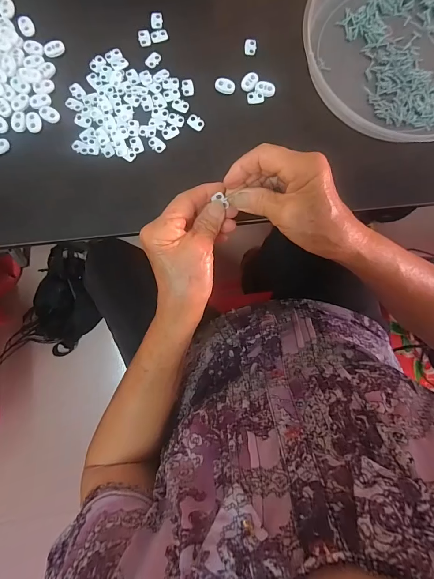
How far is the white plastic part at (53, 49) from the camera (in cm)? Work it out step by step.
Endpoints: (43, 49), (65, 49)
True size ≈ 2.4 cm
Size in the image = 65 − 43 = 22 px
Focal length ≈ 320 px
Distance = focal length × true size ÷ size in the image = 320 × 2.4 ÷ 22 = 34.9 cm
